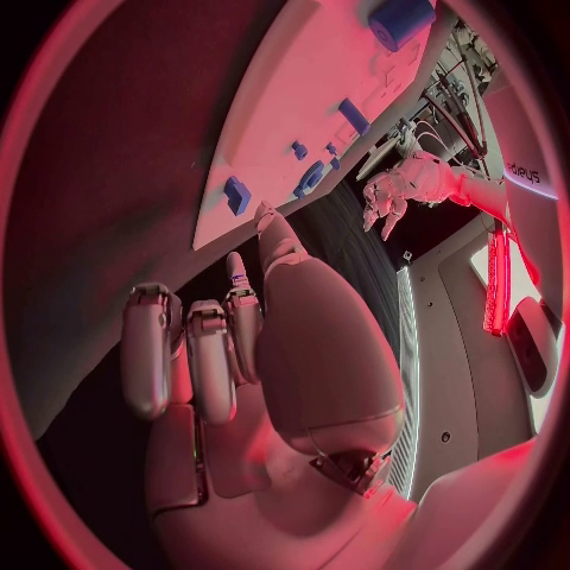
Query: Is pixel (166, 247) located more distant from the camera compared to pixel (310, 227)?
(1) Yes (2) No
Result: 2
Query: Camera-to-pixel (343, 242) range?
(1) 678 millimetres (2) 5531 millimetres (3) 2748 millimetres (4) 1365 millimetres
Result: 4
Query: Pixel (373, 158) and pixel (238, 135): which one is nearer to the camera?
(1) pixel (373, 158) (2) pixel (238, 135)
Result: 2
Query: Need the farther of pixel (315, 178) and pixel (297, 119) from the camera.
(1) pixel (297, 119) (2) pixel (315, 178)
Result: 2
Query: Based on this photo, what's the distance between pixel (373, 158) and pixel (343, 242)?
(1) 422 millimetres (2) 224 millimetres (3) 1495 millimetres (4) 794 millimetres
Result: 4
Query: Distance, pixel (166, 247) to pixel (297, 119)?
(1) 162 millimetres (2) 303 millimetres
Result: 1
